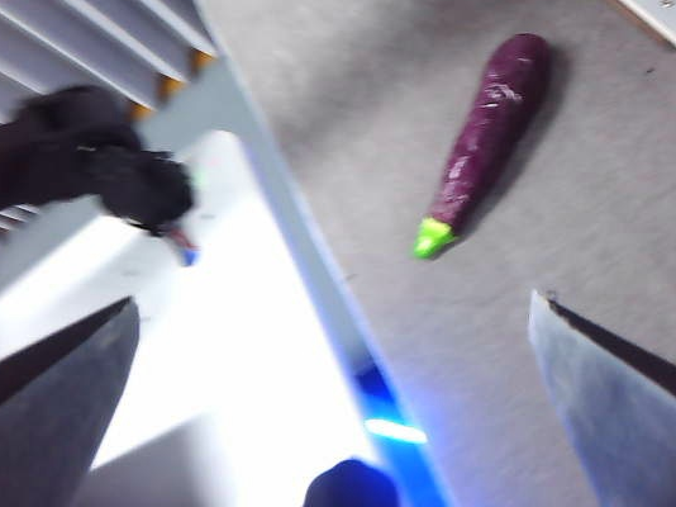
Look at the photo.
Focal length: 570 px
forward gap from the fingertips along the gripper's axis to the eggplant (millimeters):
252
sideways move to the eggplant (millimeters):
right 95
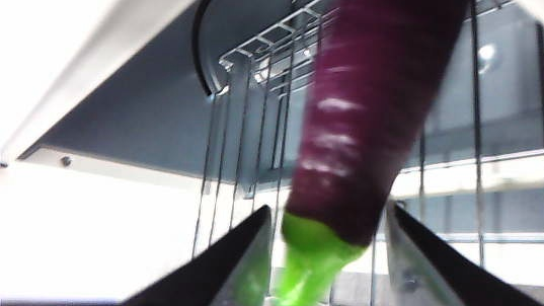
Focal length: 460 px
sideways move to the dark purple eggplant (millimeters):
right 12
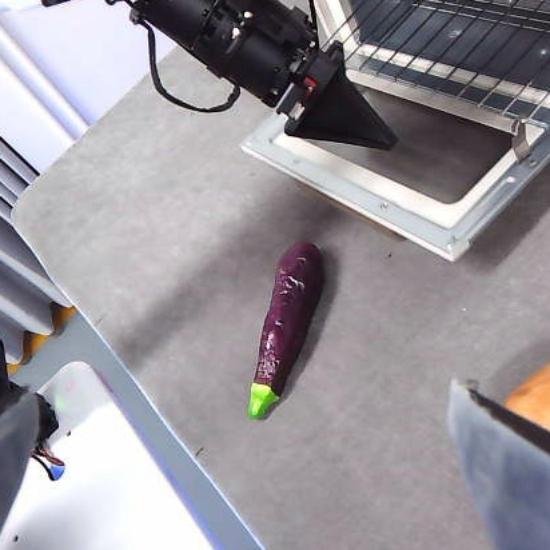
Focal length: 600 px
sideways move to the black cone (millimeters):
right 81
